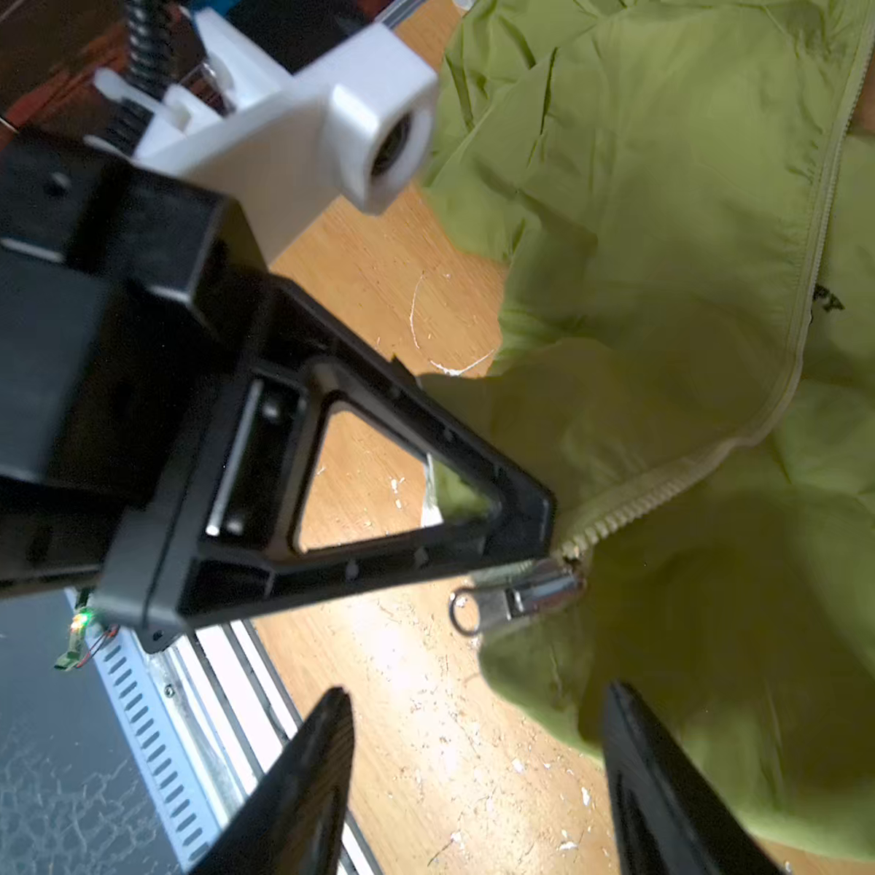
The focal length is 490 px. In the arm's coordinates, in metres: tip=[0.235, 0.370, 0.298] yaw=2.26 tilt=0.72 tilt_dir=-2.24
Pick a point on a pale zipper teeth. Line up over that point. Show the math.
Pale zipper teeth: pixel (570, 551)
Spot straight below the gripper: (482, 683)
Error right in the image ≈ 0.022 m
Error up in the image ≈ 0.028 m
Image right, in the arm's axes = (cos(yaw), sin(yaw)) = (cos(2.26), sin(2.26)) = (-0.636, 0.772)
Image up, in the arm's axes = (-sin(yaw), cos(yaw)) = (-0.772, -0.636)
Move = error right × image right + error up × image up = 0.022 × (-0.636, 0.772) + 0.028 × (-0.772, -0.636) = (-0.036, -0.001) m
Goal = tip + move = (0.235, 0.370) + (-0.036, -0.001) = (0.199, 0.369) m
Distance to move = √((-0.036)² + (-0.001)²) = 0.036 m
Lined up before the move (within 0.02 m)? 0.036 ≥ 0.02, so no
